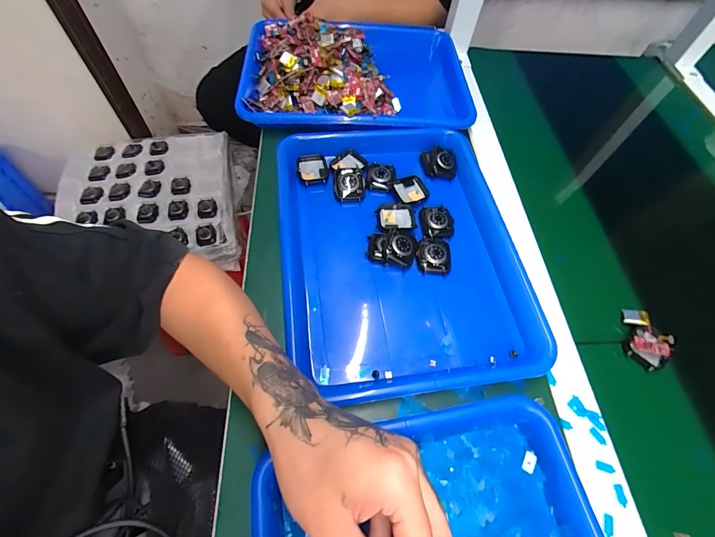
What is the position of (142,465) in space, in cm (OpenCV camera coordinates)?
(-20.8, 19.0, 33.1)

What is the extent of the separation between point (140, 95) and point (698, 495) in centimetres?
148.6

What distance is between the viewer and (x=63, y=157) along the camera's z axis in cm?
104.5

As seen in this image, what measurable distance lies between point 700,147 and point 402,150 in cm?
57.9

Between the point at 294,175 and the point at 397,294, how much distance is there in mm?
199

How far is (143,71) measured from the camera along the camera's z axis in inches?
43.26

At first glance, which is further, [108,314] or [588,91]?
[588,91]

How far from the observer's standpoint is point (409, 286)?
371 millimetres

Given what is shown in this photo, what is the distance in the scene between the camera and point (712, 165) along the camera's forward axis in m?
0.602

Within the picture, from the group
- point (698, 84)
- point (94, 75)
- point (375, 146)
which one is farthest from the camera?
point (94, 75)

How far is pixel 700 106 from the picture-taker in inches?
24.17

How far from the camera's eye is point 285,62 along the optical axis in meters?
0.490

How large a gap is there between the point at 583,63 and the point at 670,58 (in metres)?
0.141

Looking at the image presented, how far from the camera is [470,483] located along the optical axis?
28.1 centimetres

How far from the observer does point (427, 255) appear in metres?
0.380

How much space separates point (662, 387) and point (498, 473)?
197mm

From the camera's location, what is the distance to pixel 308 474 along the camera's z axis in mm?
190

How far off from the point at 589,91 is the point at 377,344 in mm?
762

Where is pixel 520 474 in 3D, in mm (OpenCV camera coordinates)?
(136, 172, 287)

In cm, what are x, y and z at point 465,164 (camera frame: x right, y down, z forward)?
(14.8, -14.3, 47.2)

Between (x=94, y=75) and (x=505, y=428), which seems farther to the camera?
(x=94, y=75)

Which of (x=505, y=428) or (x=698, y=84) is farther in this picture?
(x=698, y=84)

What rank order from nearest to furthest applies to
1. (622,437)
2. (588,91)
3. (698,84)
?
(622,437), (698,84), (588,91)
